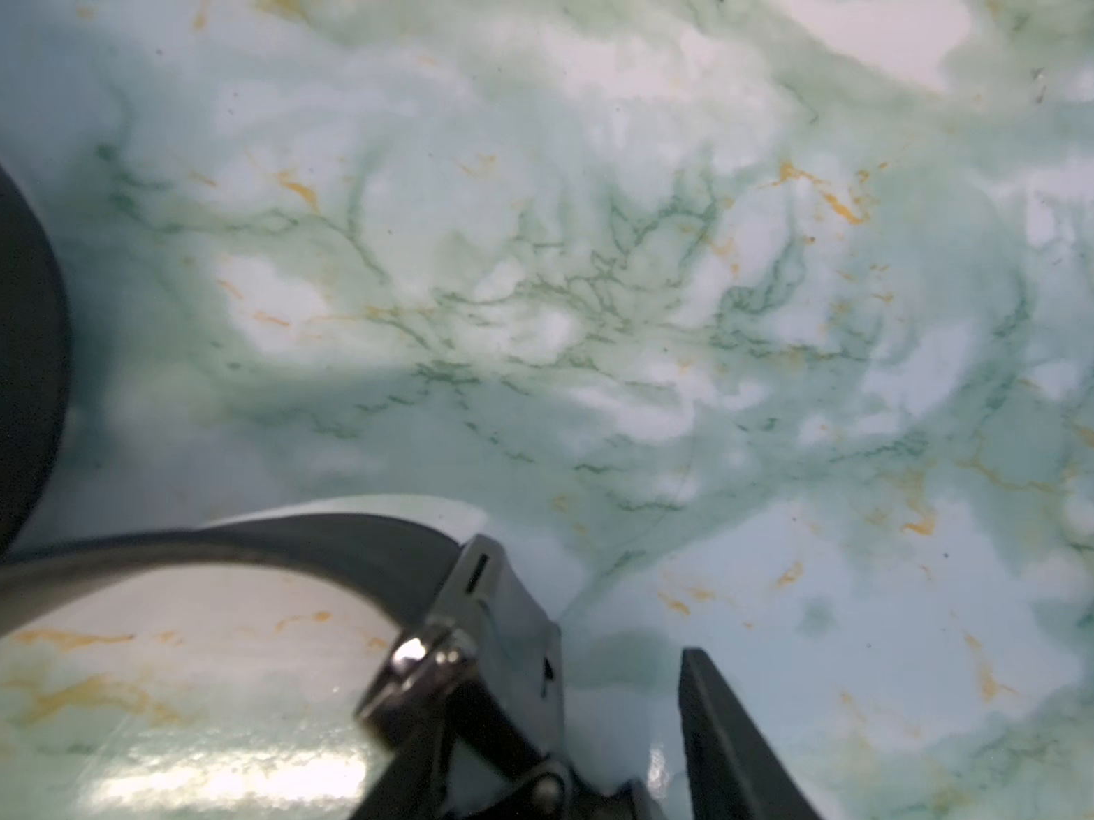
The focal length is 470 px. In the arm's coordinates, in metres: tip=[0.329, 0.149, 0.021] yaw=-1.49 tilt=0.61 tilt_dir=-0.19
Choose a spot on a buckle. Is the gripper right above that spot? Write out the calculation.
Buckle: at (455, 675)
Going straight down, the gripper lands at: (566, 659)
Gap right in the picture ≈ -0.022 m
Gap up in the picture ≈ 0.013 m, ignoring height (the point only appears below the landing spot because of the viewpoint)
Picture right, in the arm's axes = (cos(yaw), sin(yaw)) = (cos(-1.49), sin(-1.49)) = (0.081, -0.997)
Picture up, in the arm's axes = (-sin(yaw), cos(yaw)) = (0.997, 0.081)
Move = gap right * picture right + gap up * picture up = -0.022 * (0.081, -0.997) + 0.013 * (0.997, 0.081) = (0.011, 0.023) m
Goal = tip + move = (0.329, 0.149) + (0.011, 0.023) = (0.340, 0.172) m
Distance to move = sqrt(0.011^2 + 0.023^2) = 0.025 m
Lined up (within 0.02 m)? 0.025 >= 0.02, so no
